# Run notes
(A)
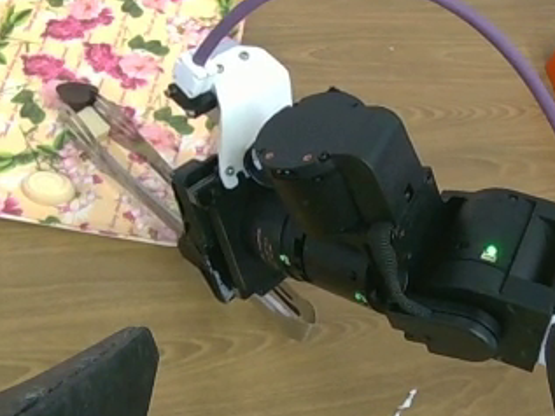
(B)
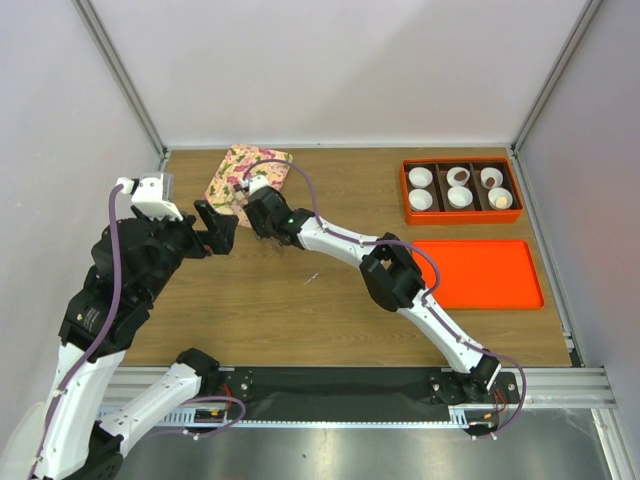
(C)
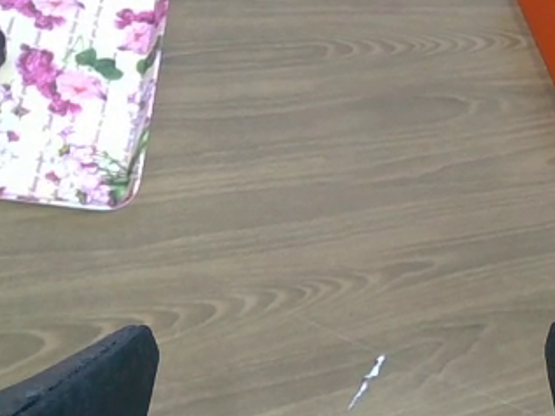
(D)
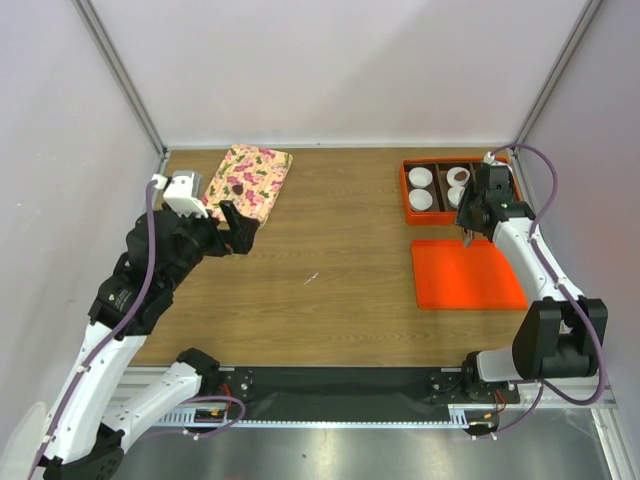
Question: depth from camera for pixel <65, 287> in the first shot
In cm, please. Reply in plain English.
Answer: It's 52.4 cm away.

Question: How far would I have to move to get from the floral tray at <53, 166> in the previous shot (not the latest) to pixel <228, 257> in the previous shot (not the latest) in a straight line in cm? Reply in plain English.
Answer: Straight line: 13.7 cm.

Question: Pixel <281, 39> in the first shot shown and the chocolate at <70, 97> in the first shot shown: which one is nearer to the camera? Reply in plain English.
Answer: The chocolate at <70, 97> in the first shot shown is closer.

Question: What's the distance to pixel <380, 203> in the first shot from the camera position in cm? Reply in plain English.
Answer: It's 31.3 cm away.

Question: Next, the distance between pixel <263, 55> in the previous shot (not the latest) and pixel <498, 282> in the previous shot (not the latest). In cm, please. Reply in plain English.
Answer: Somewhere around 27.0 cm.

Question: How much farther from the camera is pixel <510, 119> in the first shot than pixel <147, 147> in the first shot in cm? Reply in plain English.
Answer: Close to 9.8 cm.

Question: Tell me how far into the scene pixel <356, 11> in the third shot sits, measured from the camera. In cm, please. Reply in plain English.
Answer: I'd estimate 62.9 cm.

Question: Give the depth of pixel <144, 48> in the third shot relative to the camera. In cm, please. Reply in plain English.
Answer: 56.2 cm from the camera.

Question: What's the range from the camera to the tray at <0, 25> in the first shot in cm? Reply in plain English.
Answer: About 63.5 cm.

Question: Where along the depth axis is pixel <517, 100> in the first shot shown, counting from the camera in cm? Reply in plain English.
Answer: Pixel <517, 100> in the first shot shown sits about 70.7 cm away.

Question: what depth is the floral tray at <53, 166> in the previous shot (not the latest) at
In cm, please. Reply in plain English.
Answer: Depth: 50.2 cm.

